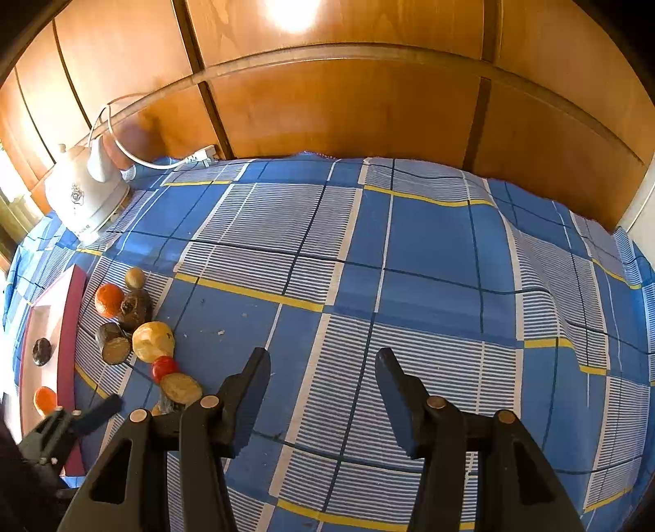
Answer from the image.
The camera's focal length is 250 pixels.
Operator: Along the viewing direction, how far away is point (417,236)?
(A) 46.7 cm
(B) 22.9 cm
(C) 11.2 cm
(D) 5.5 cm
Robot: (B) 22.9 cm
Operator: What depth does the camera see the fruits at (154,342) at?
(A) 11.9 cm
(B) 17.0 cm
(C) 8.3 cm
(D) 5.8 cm
Robot: (B) 17.0 cm
Operator: Nearer to camera: point (188,339), or point (298,197)?
(A) point (298,197)
(B) point (188,339)
Robot: (B) point (188,339)
Operator: Figure out whether point (460,346) or point (491,113) is nearer the camera.
(A) point (491,113)
(B) point (460,346)
Robot: (B) point (460,346)
